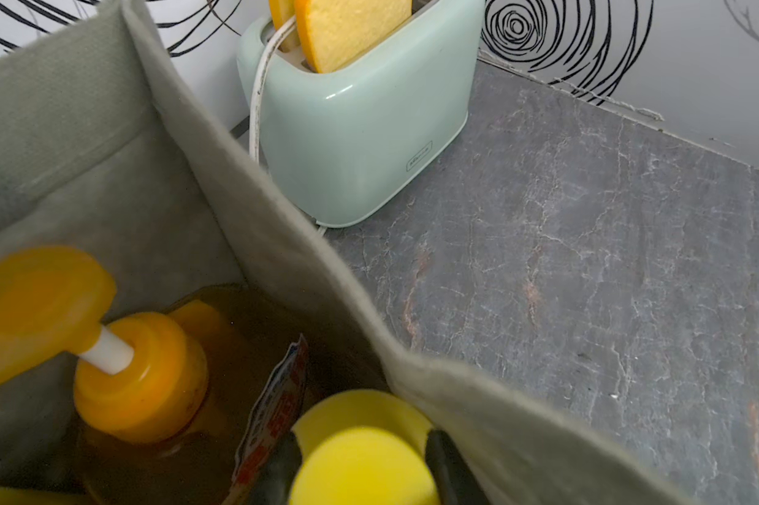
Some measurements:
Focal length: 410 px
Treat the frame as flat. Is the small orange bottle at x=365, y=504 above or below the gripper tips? below
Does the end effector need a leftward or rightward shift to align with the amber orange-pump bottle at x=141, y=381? left
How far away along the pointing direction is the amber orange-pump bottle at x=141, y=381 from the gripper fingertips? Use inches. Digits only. 1.0
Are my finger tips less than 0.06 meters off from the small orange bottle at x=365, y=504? yes
